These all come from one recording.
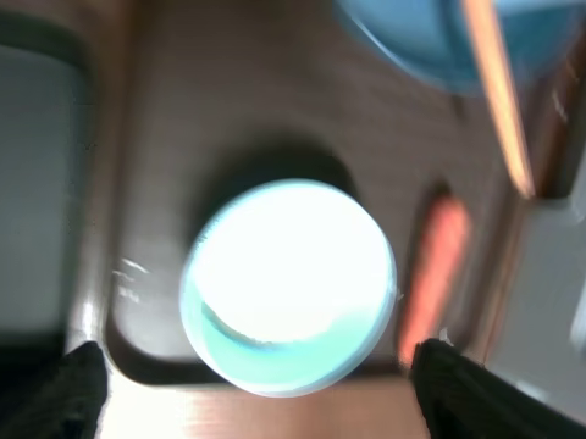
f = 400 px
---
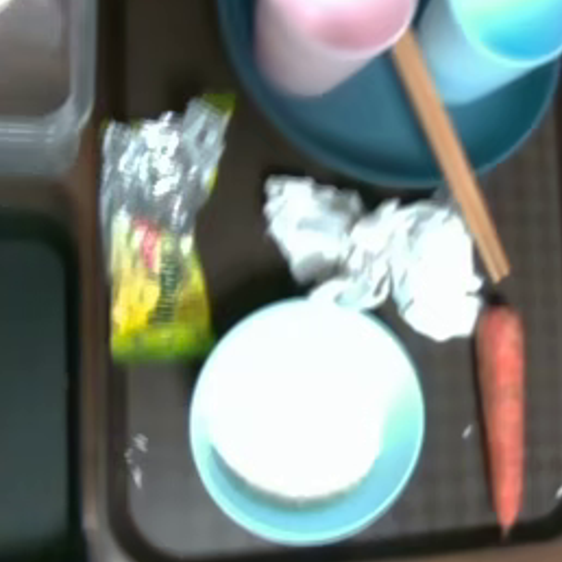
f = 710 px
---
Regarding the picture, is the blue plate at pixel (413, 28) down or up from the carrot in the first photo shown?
Up.

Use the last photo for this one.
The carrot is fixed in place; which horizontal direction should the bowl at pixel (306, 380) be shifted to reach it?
Right.

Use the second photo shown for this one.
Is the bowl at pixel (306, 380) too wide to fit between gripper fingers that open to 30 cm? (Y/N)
N.

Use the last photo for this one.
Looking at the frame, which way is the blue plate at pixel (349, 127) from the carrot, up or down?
Up.

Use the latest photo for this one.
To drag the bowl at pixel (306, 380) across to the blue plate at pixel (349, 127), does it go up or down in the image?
Up.

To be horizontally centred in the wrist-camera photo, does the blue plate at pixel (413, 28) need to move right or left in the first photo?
Left.

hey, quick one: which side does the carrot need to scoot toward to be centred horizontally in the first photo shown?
Left.

